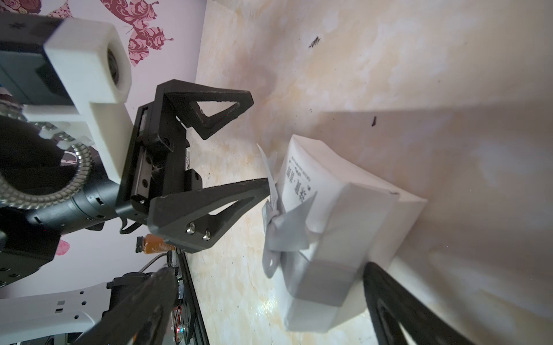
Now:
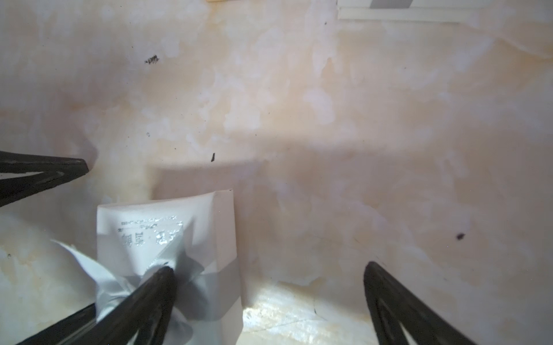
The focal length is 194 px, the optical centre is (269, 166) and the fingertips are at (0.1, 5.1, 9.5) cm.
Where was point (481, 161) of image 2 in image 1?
out of view
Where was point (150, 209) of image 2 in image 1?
[304, 157]
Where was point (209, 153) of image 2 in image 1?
[369, 117]
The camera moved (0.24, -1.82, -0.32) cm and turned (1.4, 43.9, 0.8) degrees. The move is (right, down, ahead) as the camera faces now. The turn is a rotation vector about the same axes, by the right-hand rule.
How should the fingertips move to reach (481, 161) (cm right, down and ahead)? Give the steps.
In image 1: out of view, so can't triangulate
Depth by eye: about 10.8 cm
Right of the camera = (x - centre x) * depth / focal length = (481 - 269) * 10.8 / 194 = 11.8 cm
Down from the camera = (y - centre y) * depth / focal length = (161 - 166) * 10.8 / 194 = -0.3 cm
Offset = (right, down, depth) - fingertips = (11.8, -0.3, 10.8) - (0.1, 5.1, 9.5) = (11.7, -5.4, 1.3) cm
Between the fingers? no
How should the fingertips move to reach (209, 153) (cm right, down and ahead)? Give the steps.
In image 1: (369, 117)
Lens distortion: small, but non-square pixels can throw off triangulation
Depth by eye: about 14.3 cm
Right of the camera = (x - centre x) * depth / focal length = (209 - 269) * 14.3 / 194 = -4.4 cm
Down from the camera = (y - centre y) * depth / focal length = (153 - 166) * 14.3 / 194 = -1.0 cm
Offset = (right, down, depth) - fingertips = (-4.4, -1.0, 14.3) - (0.1, 5.1, 9.5) = (-4.5, -6.1, 4.8) cm
Between the fingers? no
